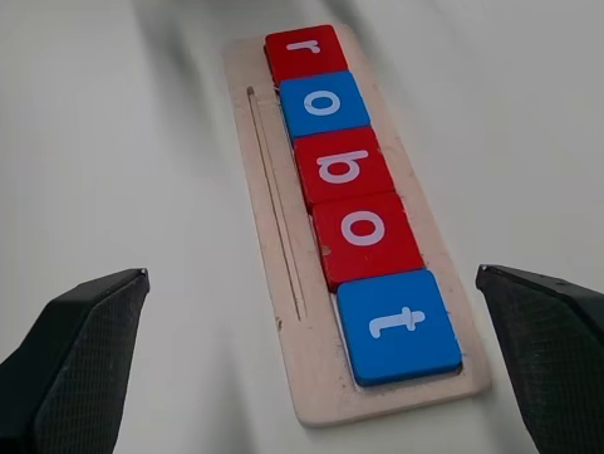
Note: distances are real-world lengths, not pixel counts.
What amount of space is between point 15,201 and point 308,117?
0.380 feet

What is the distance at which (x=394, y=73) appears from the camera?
0.712 ft

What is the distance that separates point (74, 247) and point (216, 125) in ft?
0.24

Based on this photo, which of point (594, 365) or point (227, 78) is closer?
point (594, 365)

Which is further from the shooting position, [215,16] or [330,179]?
[215,16]

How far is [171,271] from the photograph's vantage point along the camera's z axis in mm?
163

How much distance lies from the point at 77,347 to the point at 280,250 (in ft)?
0.32

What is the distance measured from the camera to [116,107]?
0.21 meters

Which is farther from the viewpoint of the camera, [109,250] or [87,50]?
[87,50]

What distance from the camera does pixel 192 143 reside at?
195 mm

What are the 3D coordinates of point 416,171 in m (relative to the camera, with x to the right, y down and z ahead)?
(0.041, -0.020, 0.186)

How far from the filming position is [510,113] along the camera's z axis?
0.20 m

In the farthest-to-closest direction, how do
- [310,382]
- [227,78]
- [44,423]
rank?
[227,78], [310,382], [44,423]

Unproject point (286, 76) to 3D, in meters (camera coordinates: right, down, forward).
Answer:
(-0.006, -0.059, 0.197)

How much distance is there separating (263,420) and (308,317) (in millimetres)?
31

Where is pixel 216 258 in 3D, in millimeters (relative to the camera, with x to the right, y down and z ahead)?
(-29, 11, 166)

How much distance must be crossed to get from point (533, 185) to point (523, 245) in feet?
0.09

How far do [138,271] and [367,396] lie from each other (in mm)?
73

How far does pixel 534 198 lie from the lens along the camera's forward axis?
18.0 cm

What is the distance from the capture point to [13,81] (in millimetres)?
220

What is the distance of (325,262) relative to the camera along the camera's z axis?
150 millimetres

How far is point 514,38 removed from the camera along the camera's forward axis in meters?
0.23

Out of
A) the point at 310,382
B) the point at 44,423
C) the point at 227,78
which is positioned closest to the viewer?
the point at 44,423
